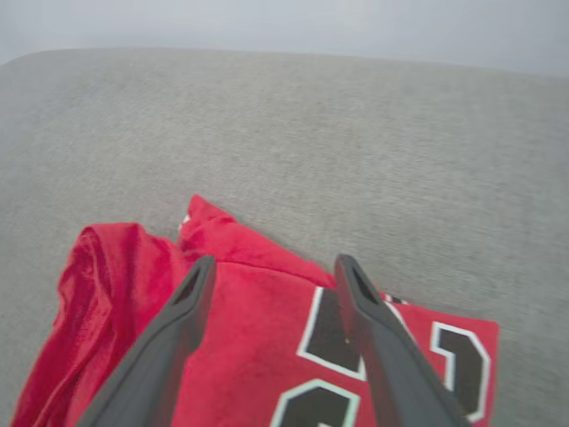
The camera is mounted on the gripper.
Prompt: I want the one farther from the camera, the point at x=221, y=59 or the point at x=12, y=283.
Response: the point at x=221, y=59

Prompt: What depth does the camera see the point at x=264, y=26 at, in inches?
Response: 19.4 inches

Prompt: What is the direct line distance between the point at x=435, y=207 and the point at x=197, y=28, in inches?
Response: 20.9 inches

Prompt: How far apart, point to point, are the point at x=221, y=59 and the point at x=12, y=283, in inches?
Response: 12.8 inches

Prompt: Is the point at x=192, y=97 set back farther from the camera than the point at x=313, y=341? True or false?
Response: true

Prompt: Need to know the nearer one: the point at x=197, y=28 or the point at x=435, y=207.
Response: the point at x=435, y=207

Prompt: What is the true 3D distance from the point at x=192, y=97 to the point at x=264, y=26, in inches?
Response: 10.0 inches

